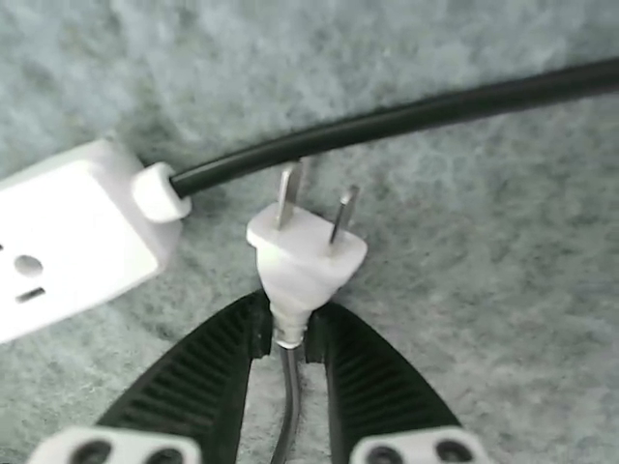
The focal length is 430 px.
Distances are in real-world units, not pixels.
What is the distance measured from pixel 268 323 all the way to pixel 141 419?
39mm

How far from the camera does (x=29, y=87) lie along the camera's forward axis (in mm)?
96

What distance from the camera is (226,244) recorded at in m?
0.11

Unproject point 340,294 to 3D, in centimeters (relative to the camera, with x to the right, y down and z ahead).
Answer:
(0.5, 1.6, 11.4)

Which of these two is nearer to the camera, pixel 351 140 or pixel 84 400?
pixel 351 140

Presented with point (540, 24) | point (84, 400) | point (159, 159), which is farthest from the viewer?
point (84, 400)

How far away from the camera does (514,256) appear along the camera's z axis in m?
0.10

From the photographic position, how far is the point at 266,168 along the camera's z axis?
95 mm

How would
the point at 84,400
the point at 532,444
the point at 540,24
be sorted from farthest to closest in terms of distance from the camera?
the point at 84,400 > the point at 532,444 > the point at 540,24

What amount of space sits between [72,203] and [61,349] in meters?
0.09

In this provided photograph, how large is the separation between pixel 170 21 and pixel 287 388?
0.10 meters

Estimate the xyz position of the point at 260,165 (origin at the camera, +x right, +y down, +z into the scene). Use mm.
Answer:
(-13, -14, 93)

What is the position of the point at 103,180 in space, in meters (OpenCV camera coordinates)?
(-0.042, -0.010, 0.085)

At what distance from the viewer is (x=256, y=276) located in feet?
0.38

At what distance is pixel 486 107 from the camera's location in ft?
0.26

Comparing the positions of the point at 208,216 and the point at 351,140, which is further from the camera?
the point at 208,216

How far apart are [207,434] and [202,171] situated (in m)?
0.05

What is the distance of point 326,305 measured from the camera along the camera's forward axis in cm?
11.4

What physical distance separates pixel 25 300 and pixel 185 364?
0.124 ft

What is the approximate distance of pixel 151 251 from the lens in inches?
3.64

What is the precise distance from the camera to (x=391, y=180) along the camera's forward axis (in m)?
0.09

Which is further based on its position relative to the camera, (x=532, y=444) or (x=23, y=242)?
(x=532, y=444)

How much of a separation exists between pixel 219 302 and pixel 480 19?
0.09 metres
